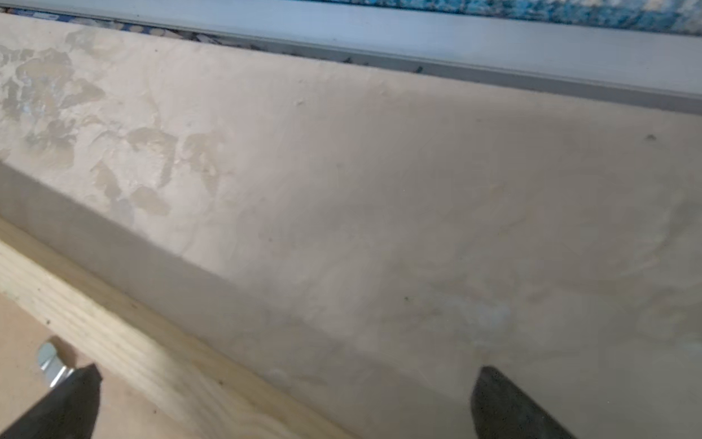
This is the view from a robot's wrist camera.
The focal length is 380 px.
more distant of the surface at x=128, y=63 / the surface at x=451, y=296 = surface at x=128, y=63
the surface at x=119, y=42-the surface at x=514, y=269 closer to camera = surface at x=514, y=269
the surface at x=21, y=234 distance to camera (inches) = 5.5
